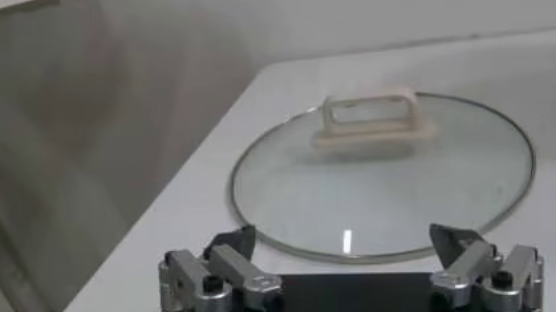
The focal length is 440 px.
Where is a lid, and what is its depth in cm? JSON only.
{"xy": [362, 173], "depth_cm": 40.2}
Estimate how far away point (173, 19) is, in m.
0.770
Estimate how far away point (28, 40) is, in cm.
83.3
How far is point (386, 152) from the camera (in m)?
0.430
